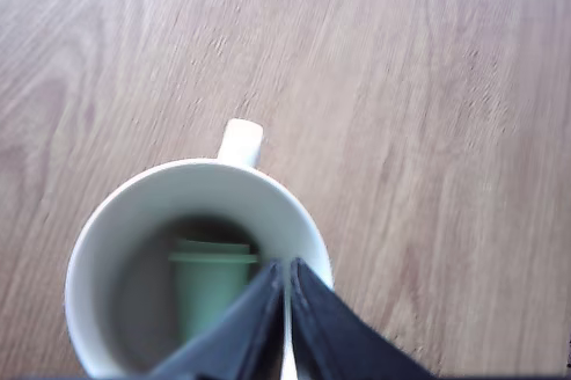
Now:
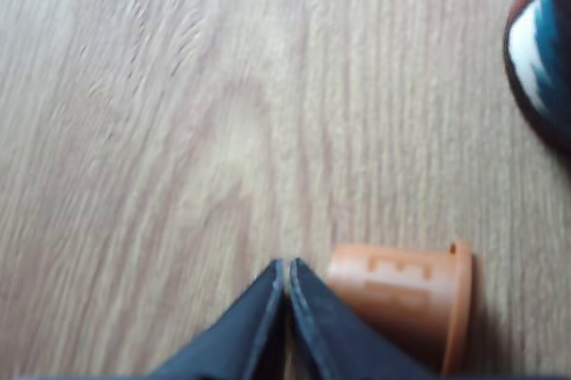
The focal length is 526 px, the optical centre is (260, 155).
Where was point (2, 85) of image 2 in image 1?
out of view
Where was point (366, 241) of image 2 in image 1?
out of view
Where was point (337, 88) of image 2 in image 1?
out of view
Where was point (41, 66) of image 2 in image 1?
out of view
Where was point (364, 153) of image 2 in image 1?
out of view
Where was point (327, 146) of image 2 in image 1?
out of view
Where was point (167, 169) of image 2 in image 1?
out of view
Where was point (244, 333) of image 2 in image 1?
on the gripper
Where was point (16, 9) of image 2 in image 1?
out of view
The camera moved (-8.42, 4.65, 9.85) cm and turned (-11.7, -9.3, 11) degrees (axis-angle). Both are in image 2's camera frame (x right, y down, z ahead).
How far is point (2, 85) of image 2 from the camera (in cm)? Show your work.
Match in image 1: out of view, so can't triangulate
Depth by eye ≈ 14.6 cm
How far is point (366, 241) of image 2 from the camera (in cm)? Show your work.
Match in image 1: out of view, so can't triangulate
Depth by eye ≈ 13.7 cm
